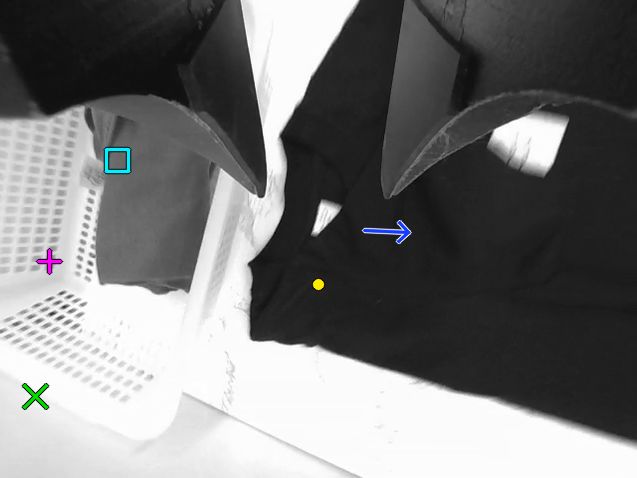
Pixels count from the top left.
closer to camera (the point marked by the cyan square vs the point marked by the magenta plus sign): The point marked by the cyan square
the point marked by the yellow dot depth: 354 mm
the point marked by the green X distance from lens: 348 mm
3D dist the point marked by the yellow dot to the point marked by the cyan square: 195 mm
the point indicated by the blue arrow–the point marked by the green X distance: 363 mm
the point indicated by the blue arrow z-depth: 327 mm
